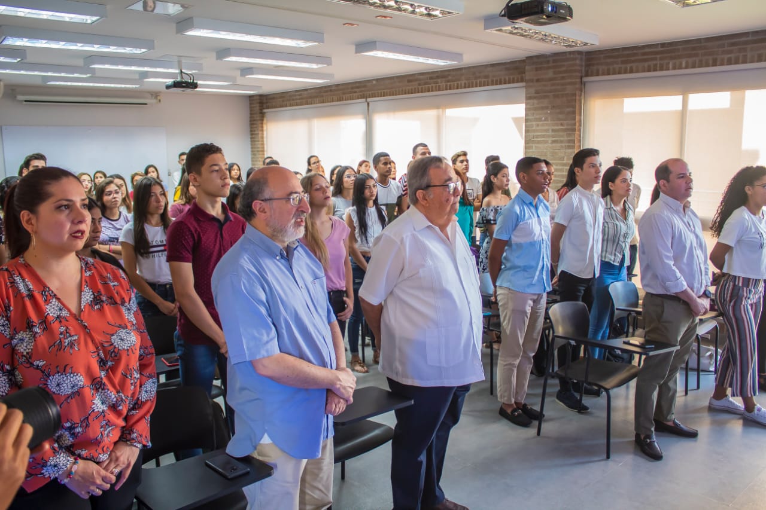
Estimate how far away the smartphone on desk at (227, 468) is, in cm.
175.8
